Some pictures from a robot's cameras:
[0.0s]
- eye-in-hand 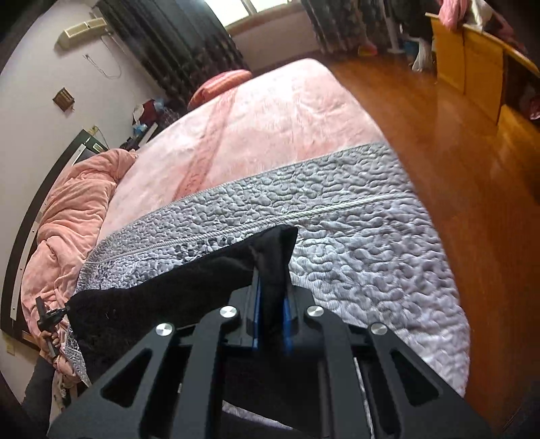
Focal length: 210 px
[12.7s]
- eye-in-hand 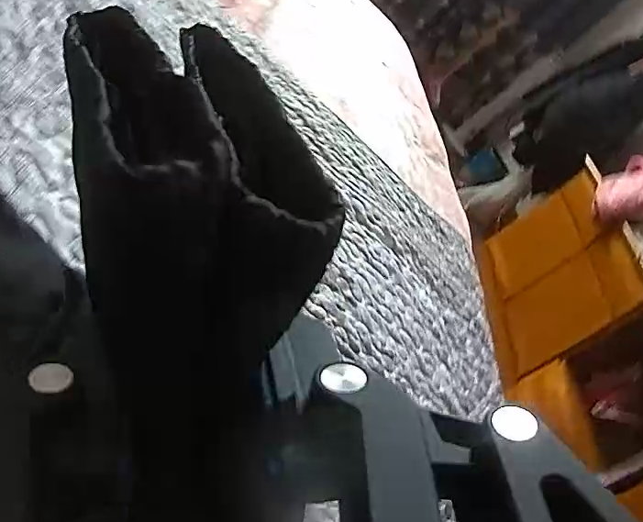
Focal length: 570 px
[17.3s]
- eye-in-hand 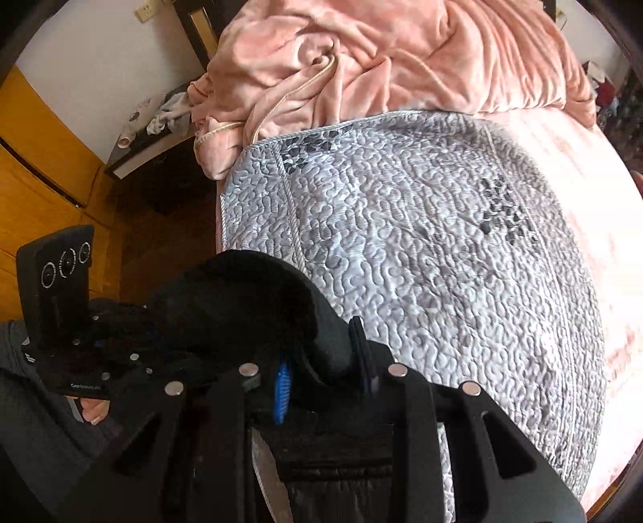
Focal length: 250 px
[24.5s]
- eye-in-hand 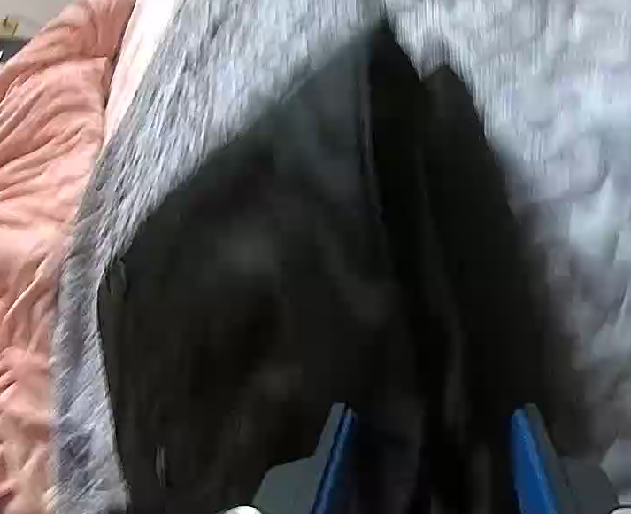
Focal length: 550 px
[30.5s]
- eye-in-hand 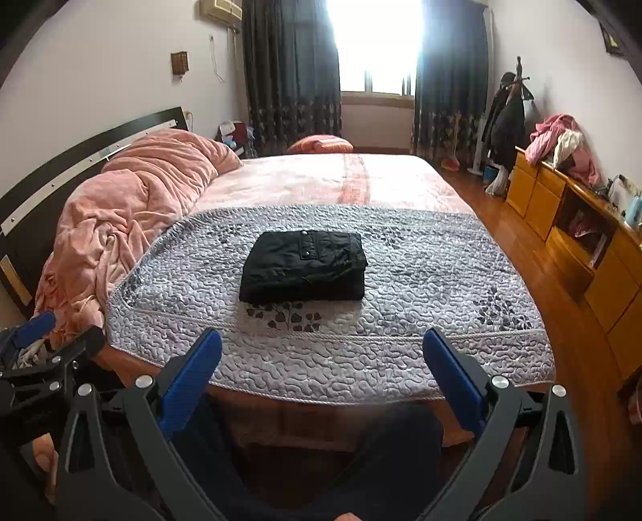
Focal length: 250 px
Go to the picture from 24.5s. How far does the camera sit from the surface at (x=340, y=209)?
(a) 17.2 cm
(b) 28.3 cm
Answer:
(a) 17.2 cm
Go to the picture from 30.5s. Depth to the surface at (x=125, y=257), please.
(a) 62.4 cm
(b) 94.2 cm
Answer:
(a) 62.4 cm
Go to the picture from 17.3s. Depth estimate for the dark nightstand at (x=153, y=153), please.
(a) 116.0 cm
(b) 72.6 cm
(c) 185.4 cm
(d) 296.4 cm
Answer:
(b) 72.6 cm
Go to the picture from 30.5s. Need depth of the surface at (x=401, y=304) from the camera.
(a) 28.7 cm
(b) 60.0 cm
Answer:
(b) 60.0 cm
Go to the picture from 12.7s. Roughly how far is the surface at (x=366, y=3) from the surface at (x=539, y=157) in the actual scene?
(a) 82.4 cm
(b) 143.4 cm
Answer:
(b) 143.4 cm
